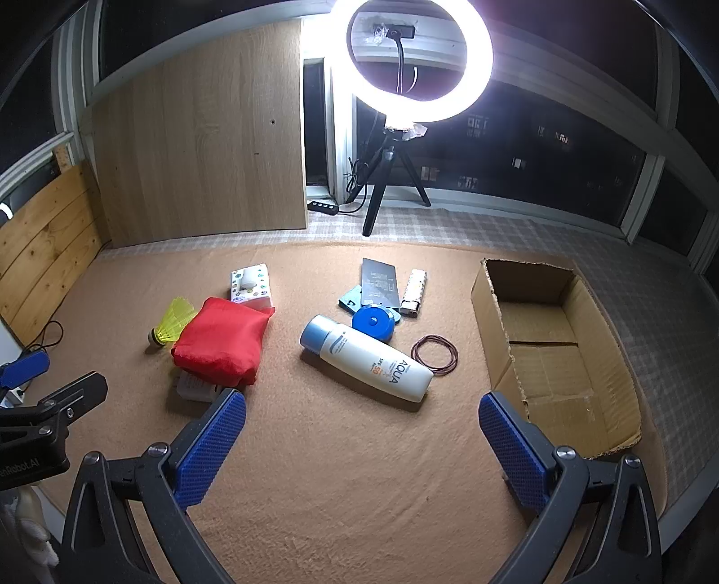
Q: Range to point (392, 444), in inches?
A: ~9.4 in
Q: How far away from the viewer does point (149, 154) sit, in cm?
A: ~37.9 cm
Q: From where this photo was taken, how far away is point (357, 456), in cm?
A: ~23.2 cm
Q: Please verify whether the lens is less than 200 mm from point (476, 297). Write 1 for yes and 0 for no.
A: 0
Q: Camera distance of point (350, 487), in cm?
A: ~21.1 cm
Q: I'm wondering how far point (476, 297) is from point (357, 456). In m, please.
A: ~0.243 m
